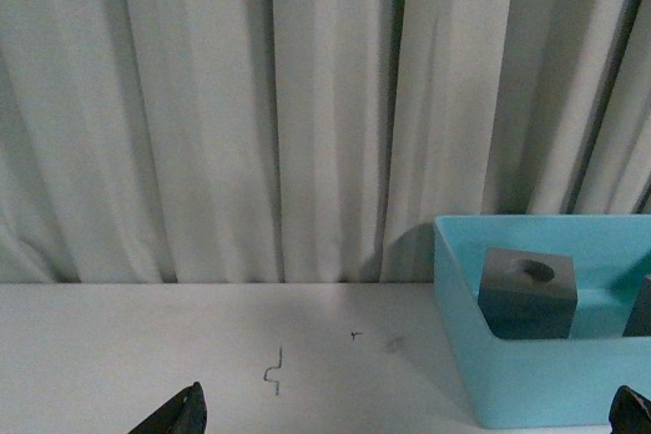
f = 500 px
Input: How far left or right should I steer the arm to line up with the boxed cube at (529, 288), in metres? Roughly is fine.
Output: right: 0.16
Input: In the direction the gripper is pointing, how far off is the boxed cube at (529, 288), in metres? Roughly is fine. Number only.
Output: 0.33
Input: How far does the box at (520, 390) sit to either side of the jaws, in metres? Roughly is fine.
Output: right: 0.13
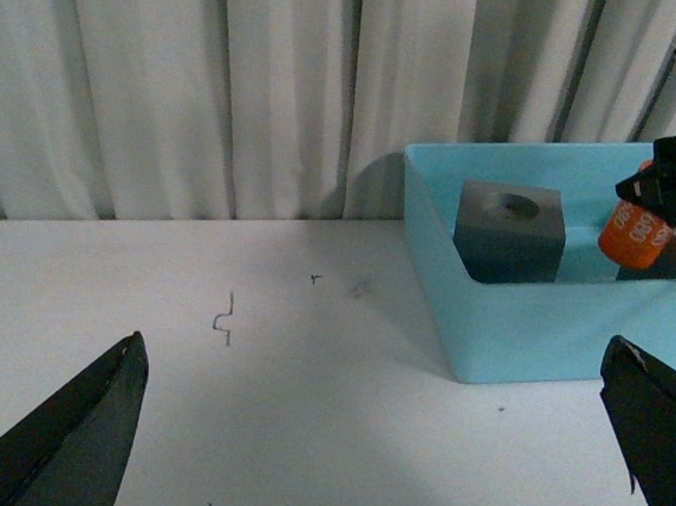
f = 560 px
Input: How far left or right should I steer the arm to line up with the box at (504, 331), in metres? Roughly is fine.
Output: right: 0.13
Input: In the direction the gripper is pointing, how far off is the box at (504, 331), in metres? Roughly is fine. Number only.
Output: 0.23
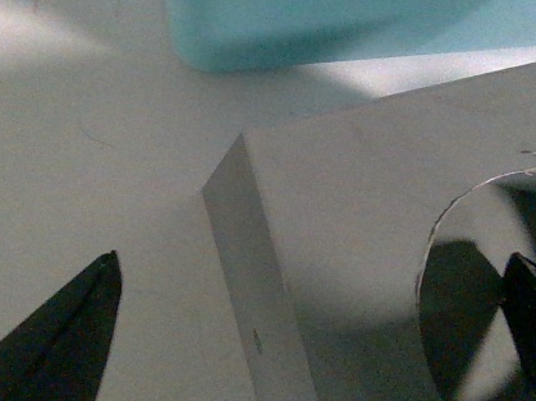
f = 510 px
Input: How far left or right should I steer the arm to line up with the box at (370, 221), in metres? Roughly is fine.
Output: right: 0.01
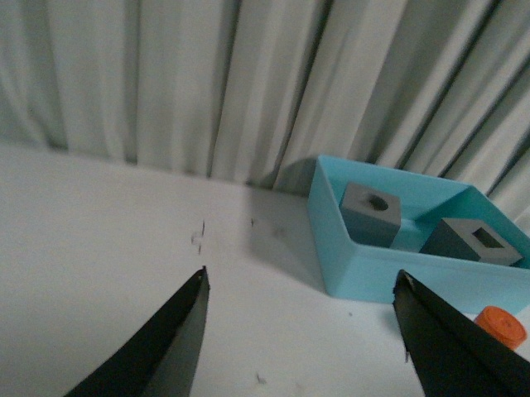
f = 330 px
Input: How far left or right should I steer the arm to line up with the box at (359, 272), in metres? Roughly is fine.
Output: right: 0.11
